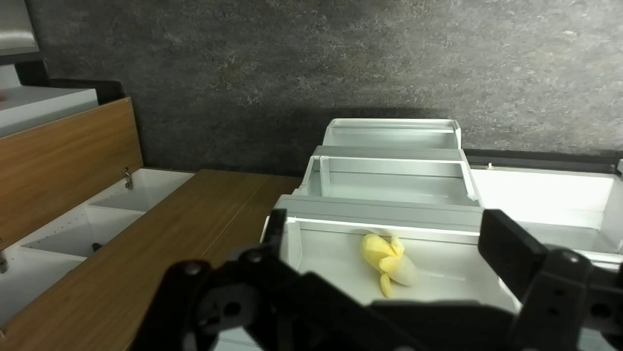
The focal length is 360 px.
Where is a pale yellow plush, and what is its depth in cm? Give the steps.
Location: (381, 254)
Edge pixels: (374, 234), (401, 283)
Size in pixels = sqrt((401 - 374)**2 + (283 - 234)**2) = 56 px
True size ~ 10.8 cm
Distance from the camera = focal length * true size / size in pixels = 360 * 10.8 / 56 = 69.4 cm
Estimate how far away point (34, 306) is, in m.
0.958
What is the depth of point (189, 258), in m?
1.145
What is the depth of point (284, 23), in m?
1.486
